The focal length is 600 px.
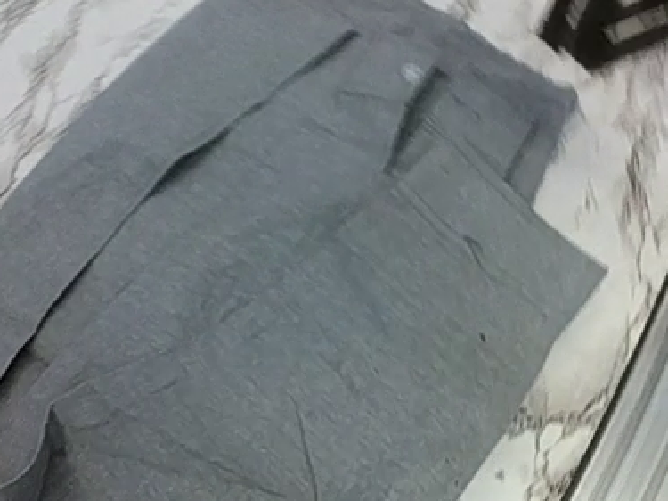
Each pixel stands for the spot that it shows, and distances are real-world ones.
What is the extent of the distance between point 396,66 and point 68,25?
228 mm

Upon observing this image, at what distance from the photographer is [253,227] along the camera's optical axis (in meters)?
0.31

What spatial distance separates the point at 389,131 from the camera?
1.076ft

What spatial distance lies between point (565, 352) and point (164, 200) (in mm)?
233

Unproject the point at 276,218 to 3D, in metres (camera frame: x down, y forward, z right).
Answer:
(-0.017, 0.315, -0.030)

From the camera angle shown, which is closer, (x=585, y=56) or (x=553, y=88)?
(x=585, y=56)

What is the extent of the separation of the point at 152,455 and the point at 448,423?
0.14 m

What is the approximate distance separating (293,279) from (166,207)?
3.22 inches

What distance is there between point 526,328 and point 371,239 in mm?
95

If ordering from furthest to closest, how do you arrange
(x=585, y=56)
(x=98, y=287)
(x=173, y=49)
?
(x=173, y=49) → (x=98, y=287) → (x=585, y=56)

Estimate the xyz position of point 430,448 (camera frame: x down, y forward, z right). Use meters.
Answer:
(0.097, 0.281, 0.045)

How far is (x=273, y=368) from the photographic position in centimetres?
28.7

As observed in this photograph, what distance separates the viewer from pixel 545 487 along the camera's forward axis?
0.28 meters

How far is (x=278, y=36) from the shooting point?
1.214 ft

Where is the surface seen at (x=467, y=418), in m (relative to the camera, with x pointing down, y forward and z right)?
(0.084, 0.288, 0.066)

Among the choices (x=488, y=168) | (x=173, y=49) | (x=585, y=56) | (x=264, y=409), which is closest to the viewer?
(x=585, y=56)

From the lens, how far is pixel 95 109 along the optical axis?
1.061 ft

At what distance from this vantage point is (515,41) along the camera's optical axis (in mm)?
387

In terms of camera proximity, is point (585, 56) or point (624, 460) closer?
point (585, 56)

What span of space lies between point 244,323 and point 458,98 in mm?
176

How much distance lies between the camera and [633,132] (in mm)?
364

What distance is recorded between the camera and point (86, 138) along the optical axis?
313 millimetres

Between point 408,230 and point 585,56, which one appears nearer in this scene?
point 585,56
